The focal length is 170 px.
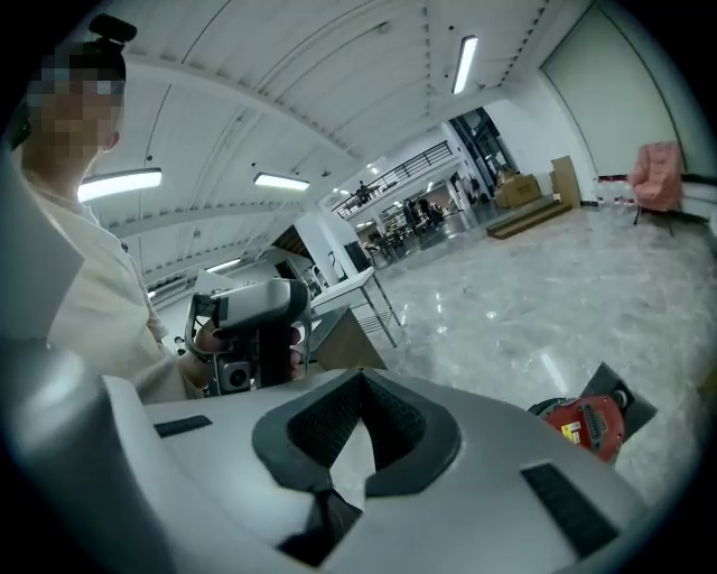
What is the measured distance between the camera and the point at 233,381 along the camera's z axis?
116mm

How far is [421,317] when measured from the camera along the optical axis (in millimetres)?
1896

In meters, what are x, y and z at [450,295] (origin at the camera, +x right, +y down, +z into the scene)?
(1.145, 0.104, 1.974)

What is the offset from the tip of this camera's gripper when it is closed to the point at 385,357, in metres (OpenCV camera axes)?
(0.271, 0.638, 1.492)

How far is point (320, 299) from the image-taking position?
5.719ft

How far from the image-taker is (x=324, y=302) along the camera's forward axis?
166.6cm

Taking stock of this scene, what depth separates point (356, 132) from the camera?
2.177 m

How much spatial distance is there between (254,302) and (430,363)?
1424 millimetres

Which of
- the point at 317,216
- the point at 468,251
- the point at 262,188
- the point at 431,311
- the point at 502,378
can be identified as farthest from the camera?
the point at 317,216

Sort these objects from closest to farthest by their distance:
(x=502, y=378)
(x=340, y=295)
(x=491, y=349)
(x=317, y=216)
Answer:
(x=502, y=378) → (x=491, y=349) → (x=340, y=295) → (x=317, y=216)

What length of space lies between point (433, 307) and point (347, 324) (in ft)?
4.271

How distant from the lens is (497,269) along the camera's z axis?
72.07 inches

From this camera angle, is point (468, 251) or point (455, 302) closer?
point (455, 302)

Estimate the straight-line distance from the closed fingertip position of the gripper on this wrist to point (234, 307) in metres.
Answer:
0.094

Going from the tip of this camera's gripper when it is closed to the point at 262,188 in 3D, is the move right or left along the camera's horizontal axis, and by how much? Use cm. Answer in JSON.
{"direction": "left", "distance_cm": 165.9}

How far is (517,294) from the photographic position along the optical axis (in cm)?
128.6

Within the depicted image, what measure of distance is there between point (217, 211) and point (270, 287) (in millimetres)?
3199

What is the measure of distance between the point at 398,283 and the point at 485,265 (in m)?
1.708

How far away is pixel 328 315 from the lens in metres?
1.146

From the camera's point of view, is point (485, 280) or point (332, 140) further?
point (332, 140)

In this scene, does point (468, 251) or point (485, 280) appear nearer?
point (485, 280)

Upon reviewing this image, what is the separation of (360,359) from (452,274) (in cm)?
215.2

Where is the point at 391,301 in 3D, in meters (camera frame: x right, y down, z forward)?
(0.542, 0.234, 2.810)

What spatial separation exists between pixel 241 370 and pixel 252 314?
6.1 centimetres

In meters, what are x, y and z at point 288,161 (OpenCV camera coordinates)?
(-1.096, -1.941, 2.179)

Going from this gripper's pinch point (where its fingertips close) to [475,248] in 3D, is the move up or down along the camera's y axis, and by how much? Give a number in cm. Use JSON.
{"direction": "up", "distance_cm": 81.3}

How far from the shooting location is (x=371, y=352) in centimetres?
118.9
